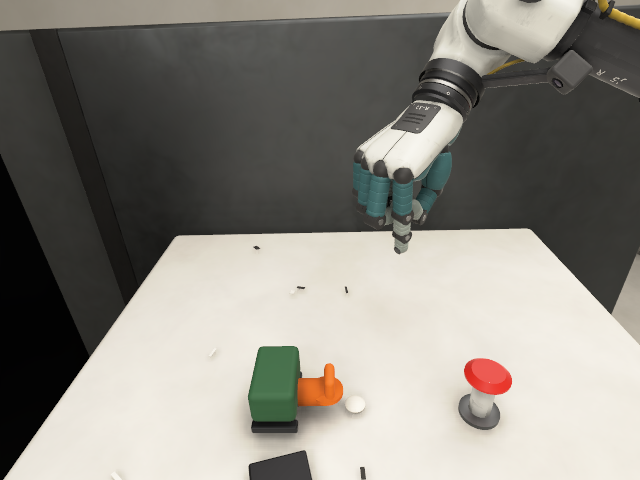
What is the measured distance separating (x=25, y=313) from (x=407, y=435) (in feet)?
2.773

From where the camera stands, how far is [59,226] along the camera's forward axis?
109.4 centimetres

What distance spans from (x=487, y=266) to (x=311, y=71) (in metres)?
0.573

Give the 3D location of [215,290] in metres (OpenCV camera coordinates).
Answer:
(-0.210, 0.101, 0.794)

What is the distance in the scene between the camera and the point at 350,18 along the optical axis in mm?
834

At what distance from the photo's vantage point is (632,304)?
189.4 cm

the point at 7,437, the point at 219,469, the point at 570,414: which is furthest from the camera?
the point at 7,437

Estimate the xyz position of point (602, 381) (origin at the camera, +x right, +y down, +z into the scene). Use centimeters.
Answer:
(40.6, 20.3, 56.8)

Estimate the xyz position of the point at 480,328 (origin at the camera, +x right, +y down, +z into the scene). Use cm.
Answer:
(27.3, 15.0, 67.2)

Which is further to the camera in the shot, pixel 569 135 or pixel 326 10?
pixel 326 10

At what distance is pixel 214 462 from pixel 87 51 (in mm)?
881

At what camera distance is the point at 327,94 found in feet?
2.977

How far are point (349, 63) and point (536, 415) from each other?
74.8 centimetres

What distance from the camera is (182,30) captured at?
85.0cm

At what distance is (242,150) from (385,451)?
0.738 m

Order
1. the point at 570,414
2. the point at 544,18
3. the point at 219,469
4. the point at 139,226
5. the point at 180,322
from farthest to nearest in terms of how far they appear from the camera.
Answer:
1. the point at 139,226
2. the point at 180,322
3. the point at 570,414
4. the point at 219,469
5. the point at 544,18

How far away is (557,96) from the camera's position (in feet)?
2.946

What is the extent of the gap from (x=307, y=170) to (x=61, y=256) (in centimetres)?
76.3

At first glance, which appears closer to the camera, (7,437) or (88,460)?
(88,460)

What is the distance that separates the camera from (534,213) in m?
1.041

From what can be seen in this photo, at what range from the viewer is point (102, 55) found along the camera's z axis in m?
0.878

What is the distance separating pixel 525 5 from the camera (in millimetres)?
318

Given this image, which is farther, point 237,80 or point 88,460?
point 237,80
